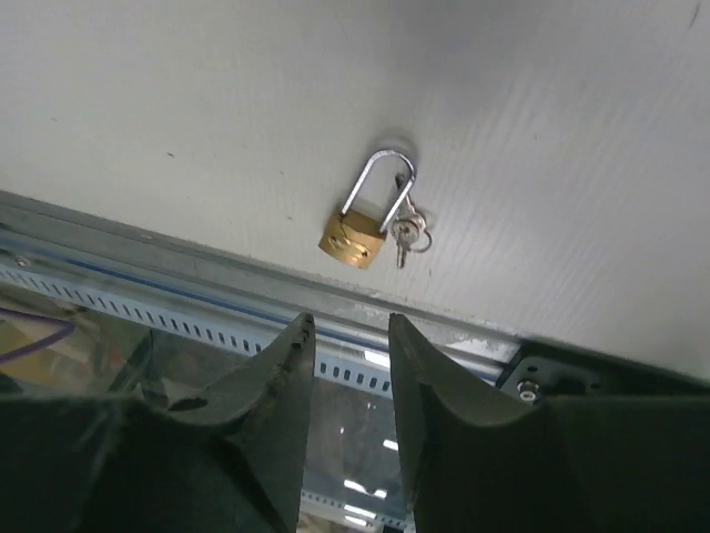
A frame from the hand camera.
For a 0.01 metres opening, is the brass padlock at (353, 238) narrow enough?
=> No.
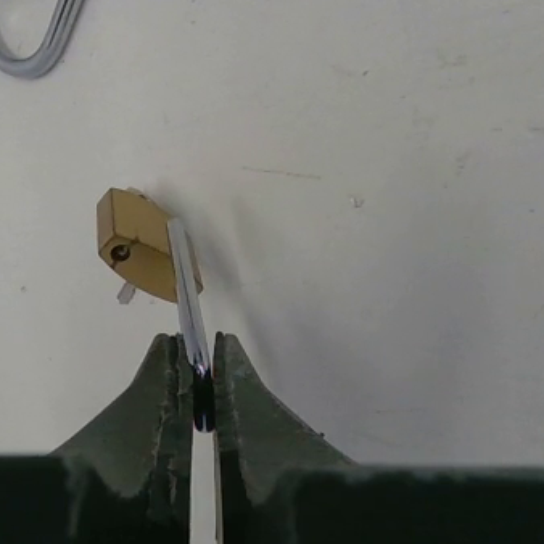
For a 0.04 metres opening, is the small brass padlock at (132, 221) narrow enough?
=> Yes.
